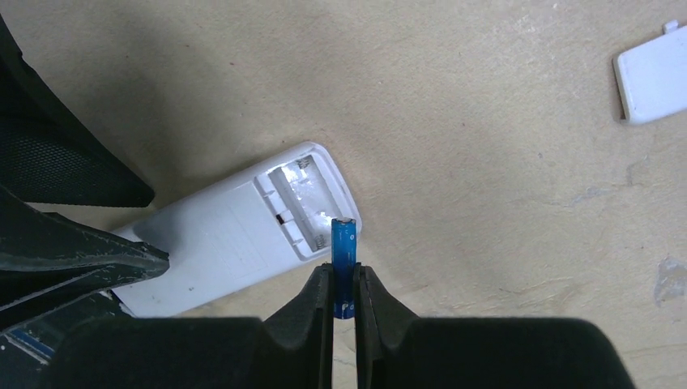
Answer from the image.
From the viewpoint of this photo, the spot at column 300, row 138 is 17 cm away.
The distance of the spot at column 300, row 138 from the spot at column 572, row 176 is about 14 cm.
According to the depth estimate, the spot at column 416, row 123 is 16 cm from the camera.
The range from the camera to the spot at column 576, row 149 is 17 cm.
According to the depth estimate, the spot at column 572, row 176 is 17 cm from the camera.
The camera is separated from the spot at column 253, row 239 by 17 cm.
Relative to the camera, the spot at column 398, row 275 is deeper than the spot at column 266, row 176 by 4 cm.
